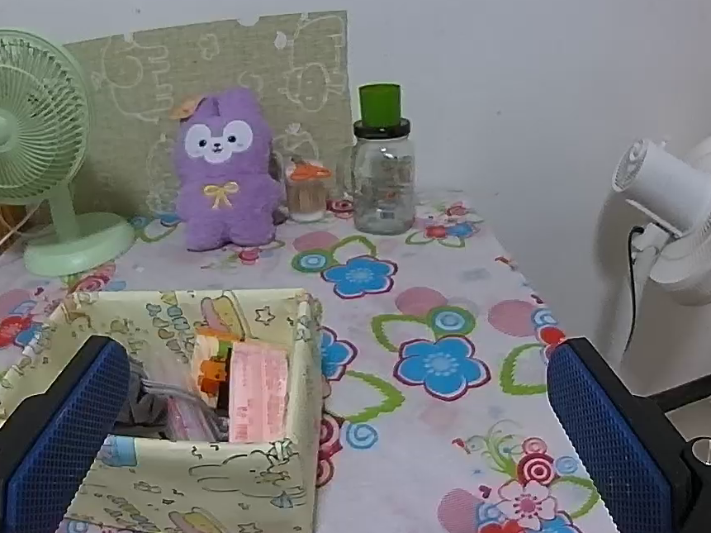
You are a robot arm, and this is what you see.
Question: Dragging the box at pixel <150, 486> to the left in the image: away from the centre or toward the centre?
Answer: away from the centre

Question: If the goal is to get the box at pixel <150, 486> farther from the photo's vertical midline, should I tap its left or right side?
Answer: right

